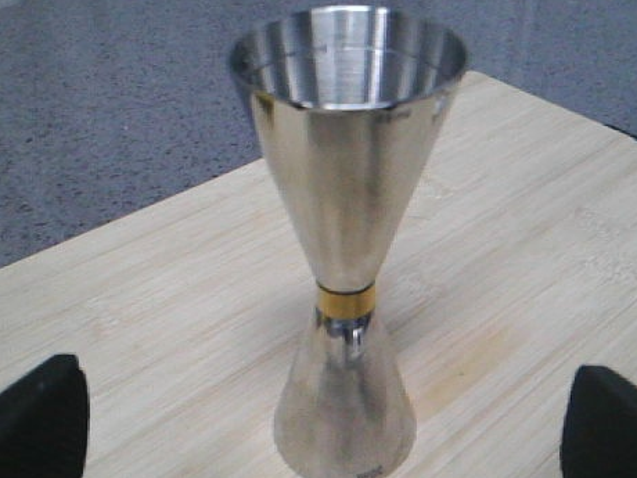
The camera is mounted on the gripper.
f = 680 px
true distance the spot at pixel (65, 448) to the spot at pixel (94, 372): 4.7 inches
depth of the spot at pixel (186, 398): 8.3 inches
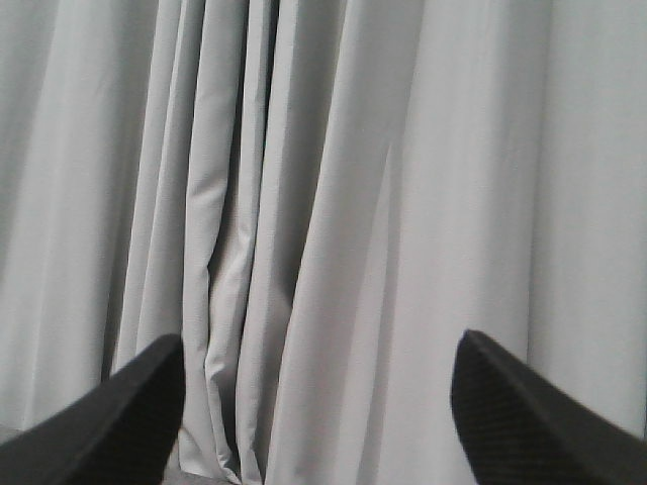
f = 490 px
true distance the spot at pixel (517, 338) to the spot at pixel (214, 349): 13.5 inches
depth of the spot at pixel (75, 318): 25.4 inches
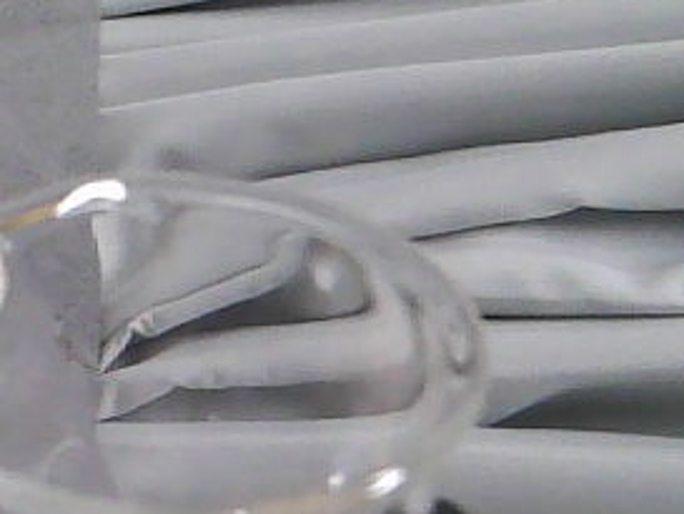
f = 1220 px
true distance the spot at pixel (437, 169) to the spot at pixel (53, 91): 7.8 inches
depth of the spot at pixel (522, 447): 23.9 inches
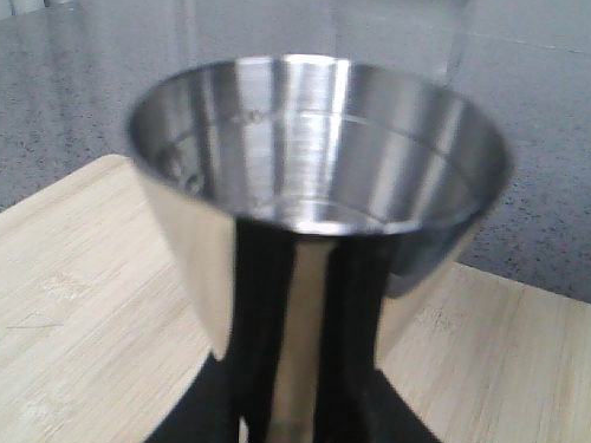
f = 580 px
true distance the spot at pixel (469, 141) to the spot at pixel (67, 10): 26.7 inches
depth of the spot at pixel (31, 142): 15.5 inches
